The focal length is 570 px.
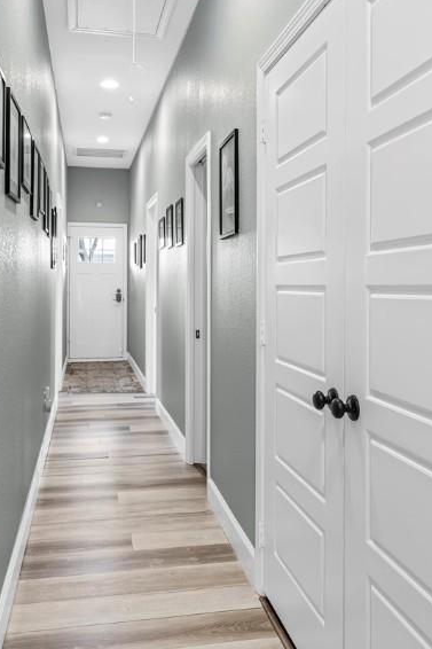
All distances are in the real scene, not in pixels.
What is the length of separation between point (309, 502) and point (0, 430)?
3.33ft

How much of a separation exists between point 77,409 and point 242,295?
332 centimetres

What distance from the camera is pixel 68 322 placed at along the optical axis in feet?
27.8

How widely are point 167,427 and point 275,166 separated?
307 centimetres

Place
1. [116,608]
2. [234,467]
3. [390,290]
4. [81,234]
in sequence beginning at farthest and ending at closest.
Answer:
[81,234] → [234,467] → [116,608] → [390,290]

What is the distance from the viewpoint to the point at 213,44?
9.65 ft

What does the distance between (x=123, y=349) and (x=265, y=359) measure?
22.2 ft

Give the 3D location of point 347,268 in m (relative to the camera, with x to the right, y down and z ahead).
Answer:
(0.35, -0.15, 1.49)

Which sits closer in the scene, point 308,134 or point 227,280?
point 308,134

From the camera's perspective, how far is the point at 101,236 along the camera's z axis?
8.58 metres

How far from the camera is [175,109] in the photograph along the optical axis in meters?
4.19

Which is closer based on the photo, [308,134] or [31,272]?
[308,134]

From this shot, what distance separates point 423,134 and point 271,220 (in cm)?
97

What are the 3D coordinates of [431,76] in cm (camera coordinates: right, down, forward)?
(43, -49, 110)

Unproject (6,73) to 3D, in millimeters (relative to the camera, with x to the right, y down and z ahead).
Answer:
(-753, -898, 1957)

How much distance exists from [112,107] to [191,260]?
8.32 ft

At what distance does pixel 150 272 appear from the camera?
6.15 meters

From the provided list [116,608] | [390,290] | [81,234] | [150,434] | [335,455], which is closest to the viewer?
[390,290]

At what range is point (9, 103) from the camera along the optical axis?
1.93m

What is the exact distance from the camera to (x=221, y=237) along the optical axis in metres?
2.82

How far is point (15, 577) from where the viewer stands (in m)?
2.26

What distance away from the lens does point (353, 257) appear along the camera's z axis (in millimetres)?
1451

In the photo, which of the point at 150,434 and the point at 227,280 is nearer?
the point at 227,280
